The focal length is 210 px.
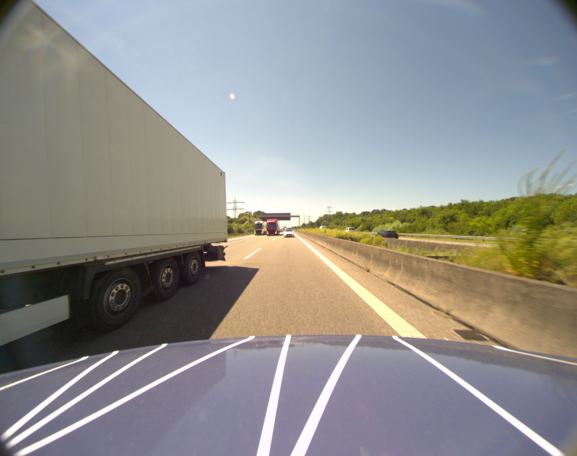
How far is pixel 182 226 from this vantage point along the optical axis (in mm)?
5249

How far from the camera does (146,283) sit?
4003mm

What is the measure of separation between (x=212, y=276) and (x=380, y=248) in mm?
10019

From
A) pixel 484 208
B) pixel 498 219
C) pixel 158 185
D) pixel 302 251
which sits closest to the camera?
pixel 158 185

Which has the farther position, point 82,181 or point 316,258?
point 316,258

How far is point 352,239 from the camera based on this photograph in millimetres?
14679

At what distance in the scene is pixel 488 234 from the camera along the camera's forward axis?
93.9ft

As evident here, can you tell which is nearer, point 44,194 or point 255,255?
point 44,194

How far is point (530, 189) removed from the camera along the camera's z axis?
2.36 m

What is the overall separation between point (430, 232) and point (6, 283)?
48551 millimetres

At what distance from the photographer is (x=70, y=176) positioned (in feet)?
8.57

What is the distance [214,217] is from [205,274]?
7.28 ft

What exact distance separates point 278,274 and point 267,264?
7.66 ft

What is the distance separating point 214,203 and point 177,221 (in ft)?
8.61

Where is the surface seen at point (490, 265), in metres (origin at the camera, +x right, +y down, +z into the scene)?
(6.14, 1.14, 6.27)

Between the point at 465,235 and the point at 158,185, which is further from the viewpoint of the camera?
the point at 465,235

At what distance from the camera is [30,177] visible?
2.21 meters

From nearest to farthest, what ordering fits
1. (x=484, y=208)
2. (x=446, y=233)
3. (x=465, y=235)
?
1. (x=465, y=235)
2. (x=446, y=233)
3. (x=484, y=208)

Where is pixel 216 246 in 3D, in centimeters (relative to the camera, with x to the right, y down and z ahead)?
(-273, 70, 777)

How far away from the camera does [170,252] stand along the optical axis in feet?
15.5

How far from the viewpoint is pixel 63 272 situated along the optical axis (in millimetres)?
2449

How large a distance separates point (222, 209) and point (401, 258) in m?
8.09

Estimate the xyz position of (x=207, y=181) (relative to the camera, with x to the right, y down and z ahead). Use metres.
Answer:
(-2.74, -1.53, 6.97)
